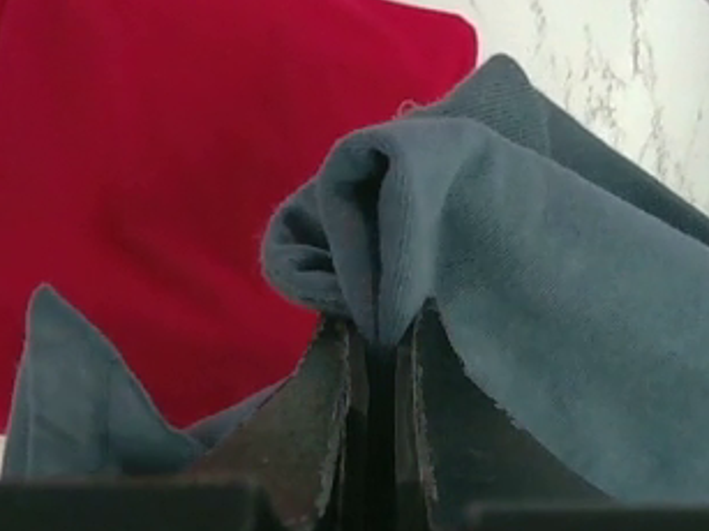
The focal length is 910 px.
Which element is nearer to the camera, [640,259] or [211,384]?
[640,259]

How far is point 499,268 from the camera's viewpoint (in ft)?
0.52

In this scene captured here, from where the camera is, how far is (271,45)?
364 millimetres

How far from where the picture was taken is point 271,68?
36.4 centimetres

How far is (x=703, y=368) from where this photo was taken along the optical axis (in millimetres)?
184

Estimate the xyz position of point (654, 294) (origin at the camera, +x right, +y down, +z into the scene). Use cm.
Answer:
(5.9, 0.6, 17.6)

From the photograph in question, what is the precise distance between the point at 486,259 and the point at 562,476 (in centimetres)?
7.9

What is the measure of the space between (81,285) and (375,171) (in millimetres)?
210

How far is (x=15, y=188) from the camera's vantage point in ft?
1.01

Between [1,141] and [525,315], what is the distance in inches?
8.30

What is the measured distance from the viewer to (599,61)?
1.995 feet

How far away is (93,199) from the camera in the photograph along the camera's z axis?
32.4cm

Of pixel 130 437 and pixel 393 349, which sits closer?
pixel 393 349

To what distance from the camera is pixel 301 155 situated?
37.2cm

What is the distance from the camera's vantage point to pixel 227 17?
0.35 meters

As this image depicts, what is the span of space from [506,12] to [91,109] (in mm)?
325

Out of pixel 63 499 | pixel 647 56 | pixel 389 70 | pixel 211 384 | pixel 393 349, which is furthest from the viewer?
pixel 647 56

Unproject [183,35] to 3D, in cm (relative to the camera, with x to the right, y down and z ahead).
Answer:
(-6.5, -8.8, 34.2)

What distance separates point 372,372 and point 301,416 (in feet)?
0.07

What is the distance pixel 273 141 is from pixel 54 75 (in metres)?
0.09

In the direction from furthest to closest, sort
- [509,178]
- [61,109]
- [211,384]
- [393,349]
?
[211,384] → [61,109] → [509,178] → [393,349]

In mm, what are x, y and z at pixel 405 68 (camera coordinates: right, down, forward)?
(23, -88, 399)
